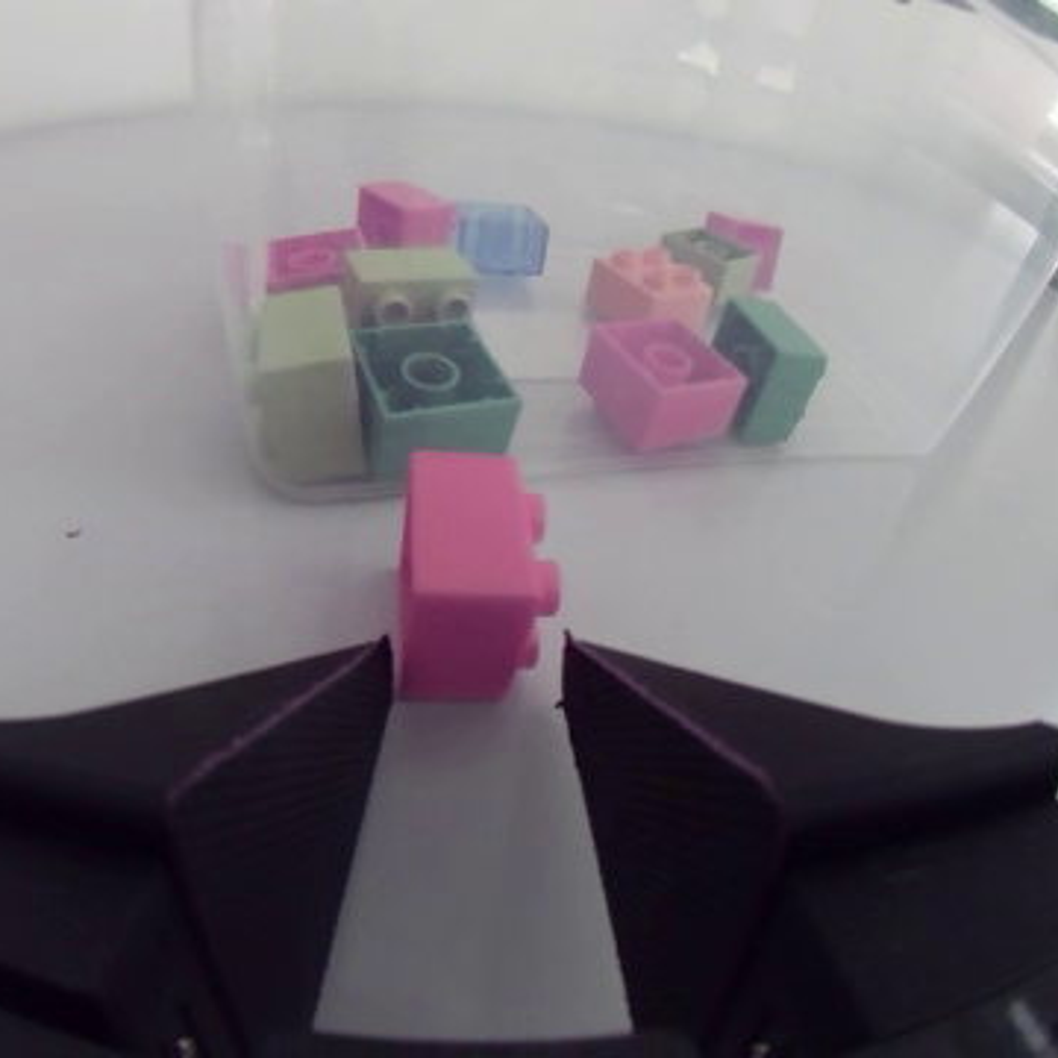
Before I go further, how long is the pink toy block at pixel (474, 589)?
I'd say 4.2 centimetres.
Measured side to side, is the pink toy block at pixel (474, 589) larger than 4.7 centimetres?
no
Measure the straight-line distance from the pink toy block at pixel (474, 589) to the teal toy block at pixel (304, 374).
I'd say 6.2 centimetres.
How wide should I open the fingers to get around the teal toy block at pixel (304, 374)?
I'd estimate 2.2 centimetres.
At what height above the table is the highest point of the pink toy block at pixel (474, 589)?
Its top is 3.6 centimetres up.
